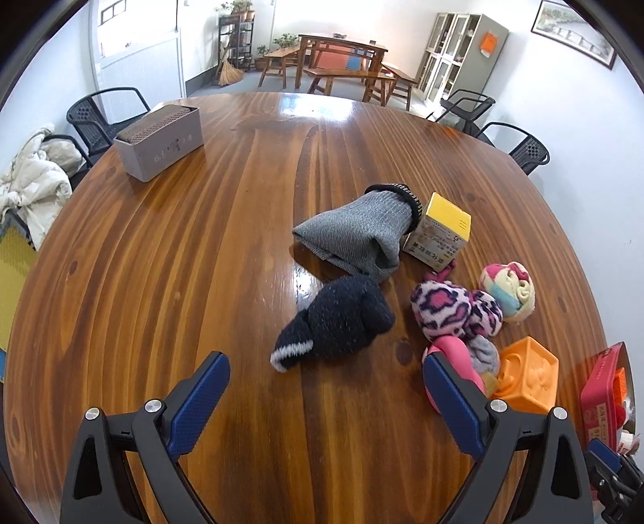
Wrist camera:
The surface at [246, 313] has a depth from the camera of 17.6 cm.
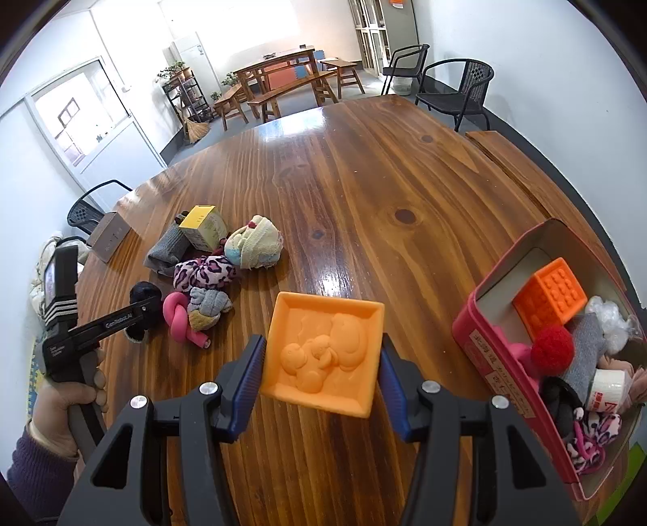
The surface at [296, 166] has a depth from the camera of 40.8 cm.
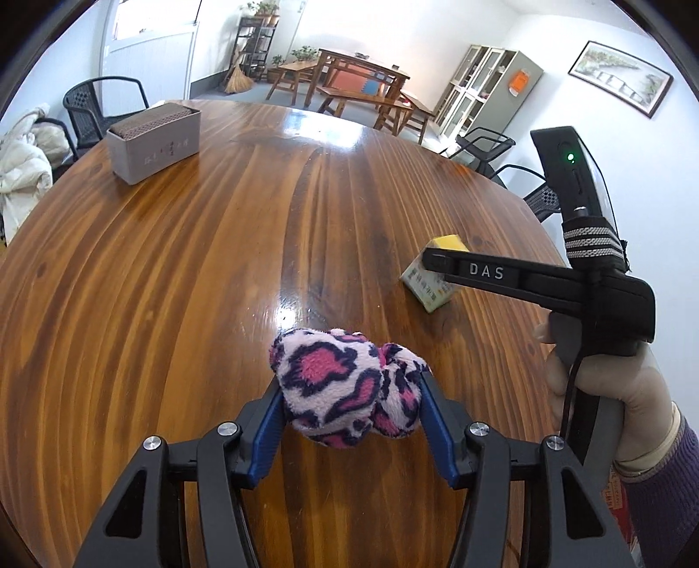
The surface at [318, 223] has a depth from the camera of 25.2 cm.
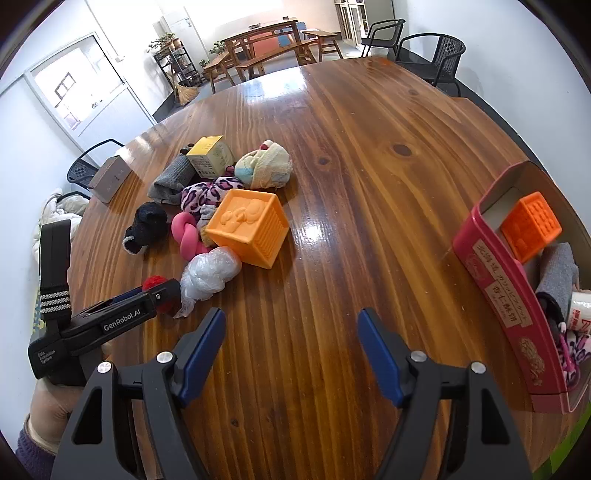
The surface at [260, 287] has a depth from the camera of 22.2 cm.
